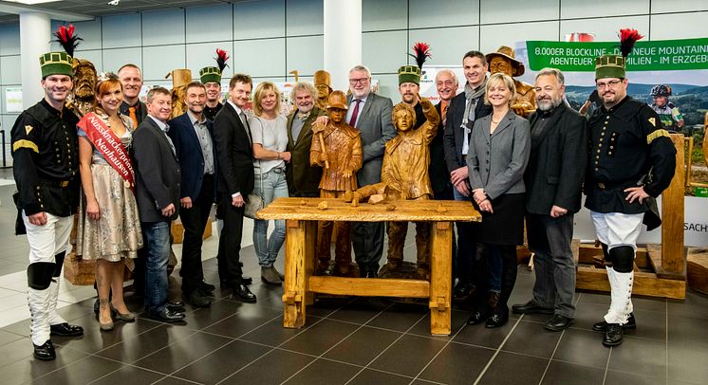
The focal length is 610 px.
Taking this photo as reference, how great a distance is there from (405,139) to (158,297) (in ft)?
6.93

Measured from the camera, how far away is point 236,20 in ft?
40.7

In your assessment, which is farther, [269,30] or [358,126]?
[269,30]

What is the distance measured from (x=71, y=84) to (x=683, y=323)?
4346 millimetres

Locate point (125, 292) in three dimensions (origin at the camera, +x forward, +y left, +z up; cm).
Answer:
(497, 185, -81)

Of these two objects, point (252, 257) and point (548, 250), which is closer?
point (548, 250)

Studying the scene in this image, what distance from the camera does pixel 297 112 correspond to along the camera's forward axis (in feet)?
16.9

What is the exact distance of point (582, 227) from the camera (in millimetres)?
6402

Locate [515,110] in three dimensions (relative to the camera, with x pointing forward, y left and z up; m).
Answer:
(4.52, -1.19, 0.61)

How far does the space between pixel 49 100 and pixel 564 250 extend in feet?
11.1

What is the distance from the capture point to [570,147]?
3.91 m

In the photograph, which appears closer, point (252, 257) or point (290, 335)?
point (290, 335)

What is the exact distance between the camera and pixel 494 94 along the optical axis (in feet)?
13.0

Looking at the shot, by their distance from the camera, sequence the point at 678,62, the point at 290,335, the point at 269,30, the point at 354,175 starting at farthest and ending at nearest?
the point at 269,30
the point at 678,62
the point at 354,175
the point at 290,335

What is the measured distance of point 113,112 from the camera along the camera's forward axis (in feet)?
13.1

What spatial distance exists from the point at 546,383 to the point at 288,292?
1.73m

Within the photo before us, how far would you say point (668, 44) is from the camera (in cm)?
759

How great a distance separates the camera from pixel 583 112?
21.7 feet

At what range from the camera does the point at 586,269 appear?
5.09m

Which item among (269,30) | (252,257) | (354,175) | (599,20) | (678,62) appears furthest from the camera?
(269,30)

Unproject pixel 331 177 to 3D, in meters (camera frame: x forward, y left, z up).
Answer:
(4.71, 0.17, 0.11)

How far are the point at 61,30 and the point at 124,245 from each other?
1.61 metres

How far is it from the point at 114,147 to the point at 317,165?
1.49 meters
